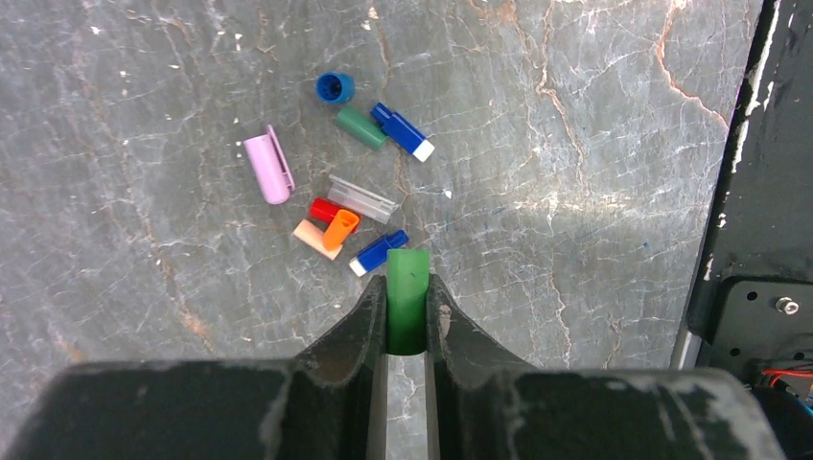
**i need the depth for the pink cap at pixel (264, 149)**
about 23.3 cm

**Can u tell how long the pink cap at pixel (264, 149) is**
about 3.8 cm

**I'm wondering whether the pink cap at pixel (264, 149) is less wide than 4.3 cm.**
yes

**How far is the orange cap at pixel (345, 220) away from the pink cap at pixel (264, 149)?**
about 6.1 cm

